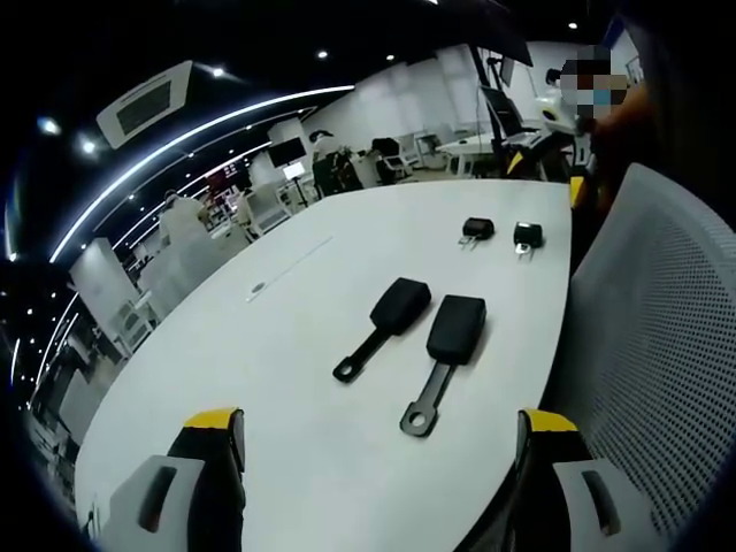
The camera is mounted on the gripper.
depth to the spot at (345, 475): 7 inches
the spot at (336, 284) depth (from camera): 17 inches
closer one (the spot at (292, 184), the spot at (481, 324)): the spot at (481, 324)
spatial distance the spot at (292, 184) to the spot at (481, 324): 159 inches
